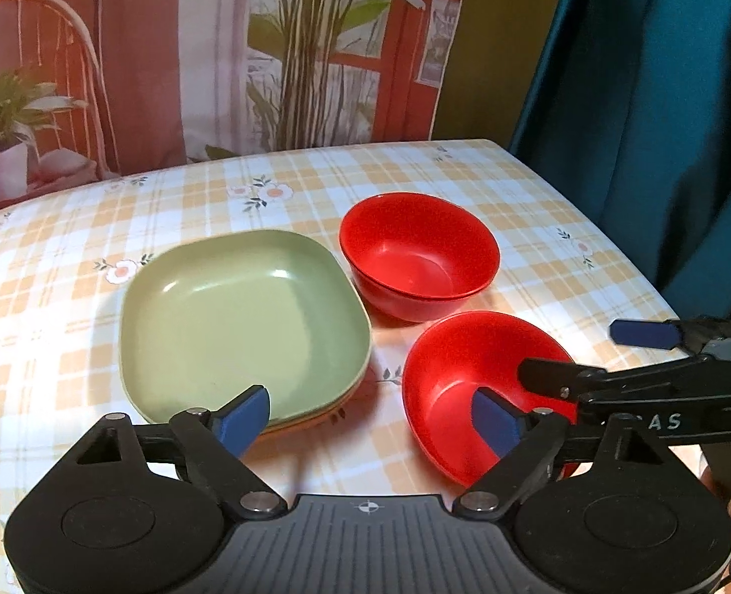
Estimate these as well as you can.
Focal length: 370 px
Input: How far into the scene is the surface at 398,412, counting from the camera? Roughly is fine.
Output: It's roughly 227 mm from the lens.
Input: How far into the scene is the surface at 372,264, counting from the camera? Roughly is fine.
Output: It's roughly 302 mm from the lens.
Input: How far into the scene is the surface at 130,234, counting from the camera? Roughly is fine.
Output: It's roughly 310 mm from the lens.
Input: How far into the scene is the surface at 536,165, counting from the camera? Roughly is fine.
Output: It's roughly 577 mm from the lens.
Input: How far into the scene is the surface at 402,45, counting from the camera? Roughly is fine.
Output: It's roughly 453 mm from the lens.
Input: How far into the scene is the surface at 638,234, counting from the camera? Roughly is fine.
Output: It's roughly 381 mm from the lens.
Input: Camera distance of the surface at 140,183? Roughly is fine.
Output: Approximately 375 mm.
